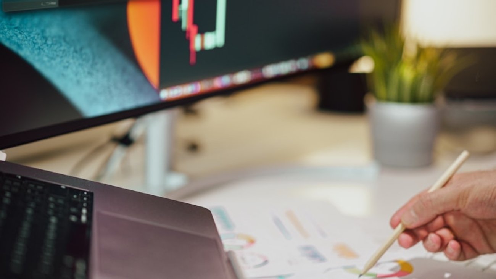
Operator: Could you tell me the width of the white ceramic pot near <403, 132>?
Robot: Approximately 0.11 m.
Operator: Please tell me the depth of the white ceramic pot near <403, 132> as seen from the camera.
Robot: Close to 1.46 m.
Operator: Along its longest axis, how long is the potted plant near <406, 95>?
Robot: I'd guess 0.21 m.
